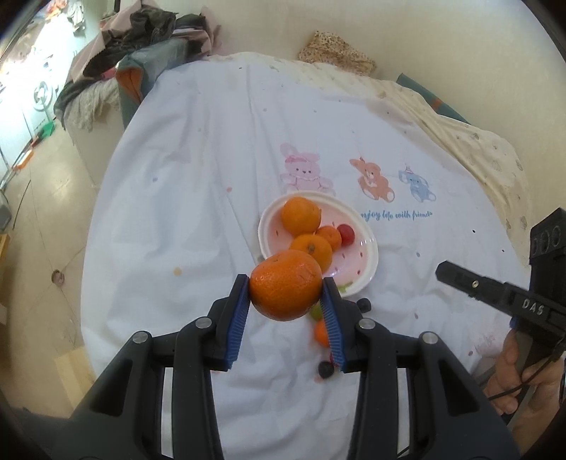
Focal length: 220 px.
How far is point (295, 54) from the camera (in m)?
1.24
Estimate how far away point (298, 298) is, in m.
0.10
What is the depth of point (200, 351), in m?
0.06
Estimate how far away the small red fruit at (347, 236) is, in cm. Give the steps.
Real size ≈ 3.7 cm
Endpoints: (343, 224), (350, 245)
Size in pixels = √((350 − 343)² + (245 − 224)²) = 22 px
Distance = focal length × real size ÷ size in pixels = 220 × 3.7 ÷ 22 = 37.0 cm
